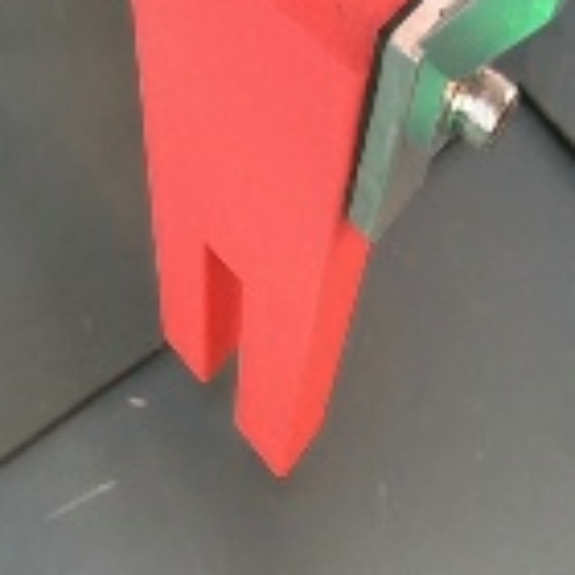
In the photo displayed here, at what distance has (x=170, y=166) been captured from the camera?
7.37 inches

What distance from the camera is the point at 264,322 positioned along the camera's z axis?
194 millimetres

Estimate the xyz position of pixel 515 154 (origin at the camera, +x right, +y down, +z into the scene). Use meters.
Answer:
(0.123, -0.055, 0.360)

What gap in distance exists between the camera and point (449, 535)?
0.908 feet

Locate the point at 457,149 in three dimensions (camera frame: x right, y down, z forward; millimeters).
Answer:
(92, -57, 357)

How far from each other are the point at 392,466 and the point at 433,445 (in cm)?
2.0

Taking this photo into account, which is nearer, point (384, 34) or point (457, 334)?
point (384, 34)

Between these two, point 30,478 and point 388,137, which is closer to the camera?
point 388,137

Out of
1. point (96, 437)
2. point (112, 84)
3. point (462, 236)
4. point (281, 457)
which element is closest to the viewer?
point (281, 457)

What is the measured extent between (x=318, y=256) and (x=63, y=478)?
0.16 meters

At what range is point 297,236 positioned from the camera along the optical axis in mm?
162

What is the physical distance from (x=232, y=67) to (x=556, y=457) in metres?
0.22

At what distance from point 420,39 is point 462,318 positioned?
0.22 m

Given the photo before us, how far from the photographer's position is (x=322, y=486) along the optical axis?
0.914 feet

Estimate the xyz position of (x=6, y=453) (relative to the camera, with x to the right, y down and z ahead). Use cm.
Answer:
(-11.6, 5.2, 26.0)

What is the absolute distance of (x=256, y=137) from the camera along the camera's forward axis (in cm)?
15.2

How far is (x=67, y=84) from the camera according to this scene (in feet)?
0.81

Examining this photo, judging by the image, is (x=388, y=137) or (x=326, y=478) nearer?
(x=388, y=137)

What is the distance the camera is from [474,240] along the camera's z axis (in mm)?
334

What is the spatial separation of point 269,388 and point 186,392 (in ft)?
0.28

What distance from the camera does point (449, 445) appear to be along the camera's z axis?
29.1 centimetres

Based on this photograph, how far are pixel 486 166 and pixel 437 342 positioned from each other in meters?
0.09

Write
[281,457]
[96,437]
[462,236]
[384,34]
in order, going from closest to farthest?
1. [384,34]
2. [281,457]
3. [96,437]
4. [462,236]
